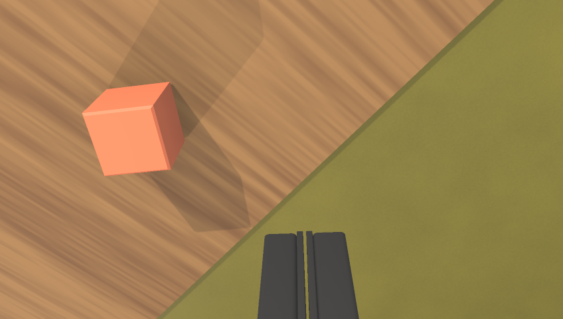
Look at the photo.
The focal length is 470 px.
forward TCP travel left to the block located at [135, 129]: 7.0 centimetres
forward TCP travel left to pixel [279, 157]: 9.6 centimetres
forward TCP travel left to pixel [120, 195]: 9.7 centimetres
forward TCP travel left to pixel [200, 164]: 9.6 centimetres
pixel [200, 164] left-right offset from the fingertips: left by 4.1 centimetres
